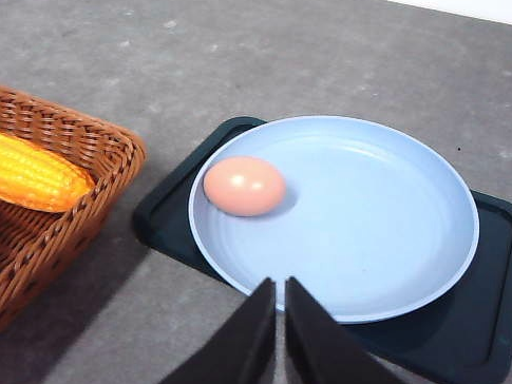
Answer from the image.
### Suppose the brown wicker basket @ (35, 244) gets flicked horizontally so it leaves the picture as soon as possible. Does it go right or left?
left

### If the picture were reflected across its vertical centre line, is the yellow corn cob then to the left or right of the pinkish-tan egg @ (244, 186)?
right

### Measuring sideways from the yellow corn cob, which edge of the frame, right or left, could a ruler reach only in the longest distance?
right

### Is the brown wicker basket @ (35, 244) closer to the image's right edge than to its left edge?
no

